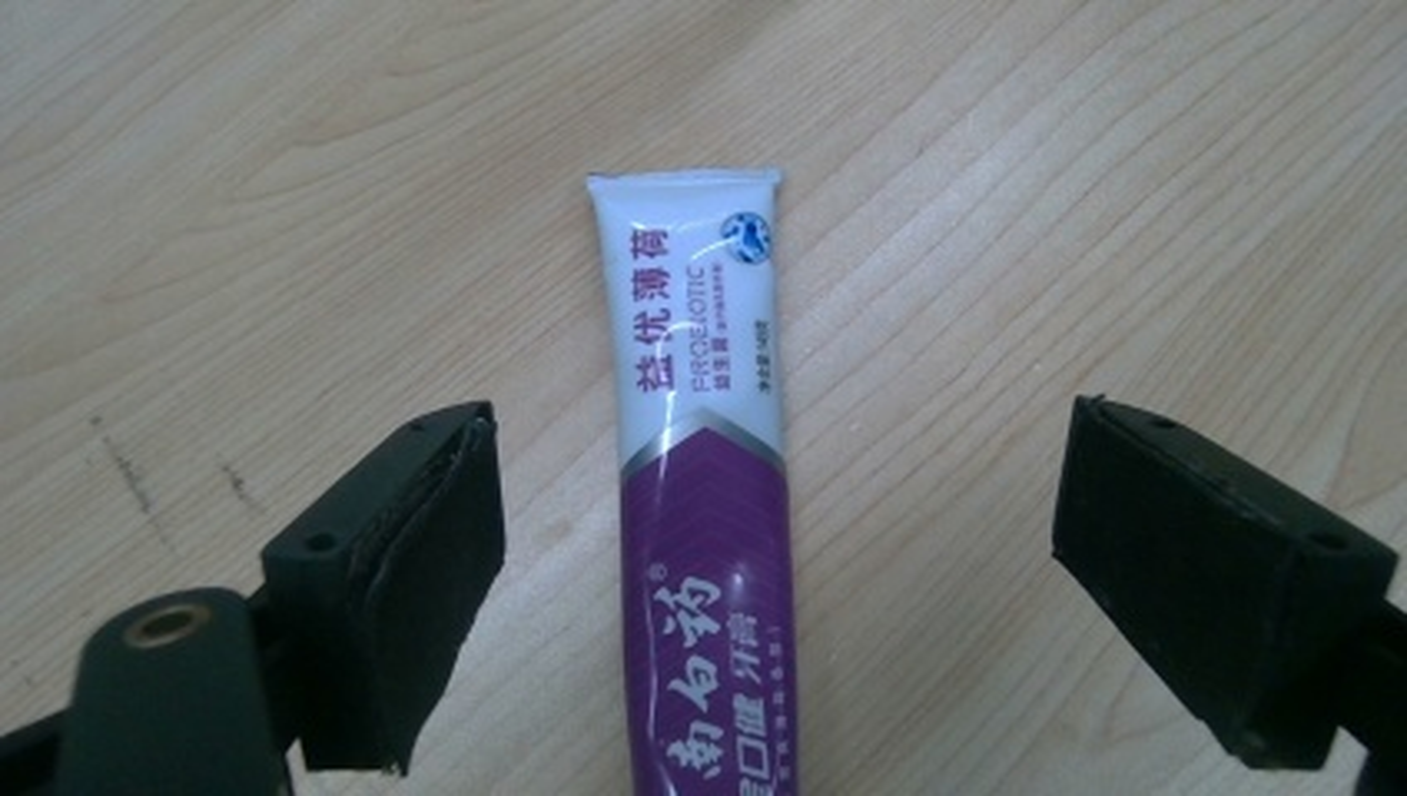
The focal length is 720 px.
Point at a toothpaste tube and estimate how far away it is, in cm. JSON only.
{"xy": [685, 220], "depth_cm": 16.4}
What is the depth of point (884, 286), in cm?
17.3
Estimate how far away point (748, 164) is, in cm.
18.1
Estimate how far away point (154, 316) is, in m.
0.183
